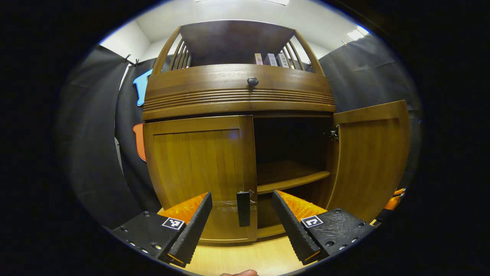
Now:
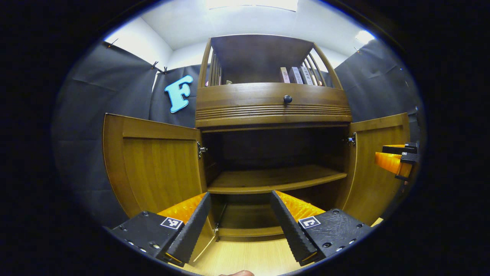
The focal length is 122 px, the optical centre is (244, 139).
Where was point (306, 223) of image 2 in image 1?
on the gripper
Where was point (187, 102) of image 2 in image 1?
hidden
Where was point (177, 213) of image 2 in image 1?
on the gripper
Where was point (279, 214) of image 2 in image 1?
on the gripper
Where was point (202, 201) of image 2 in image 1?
on the gripper
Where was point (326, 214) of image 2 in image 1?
on the gripper
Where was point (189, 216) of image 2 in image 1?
on the gripper
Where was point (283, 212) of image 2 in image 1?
on the gripper
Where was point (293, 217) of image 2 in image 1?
on the gripper
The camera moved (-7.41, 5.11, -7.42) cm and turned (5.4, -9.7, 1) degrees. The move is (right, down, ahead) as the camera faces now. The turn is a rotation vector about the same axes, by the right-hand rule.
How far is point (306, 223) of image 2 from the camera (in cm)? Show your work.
In image 1: it moves with the camera, so can't triangulate
Depth by eye ~ 5.5 cm
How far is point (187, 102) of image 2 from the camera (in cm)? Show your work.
In image 1: hidden, so can't triangulate
Depth by eye ~ 73.8 cm
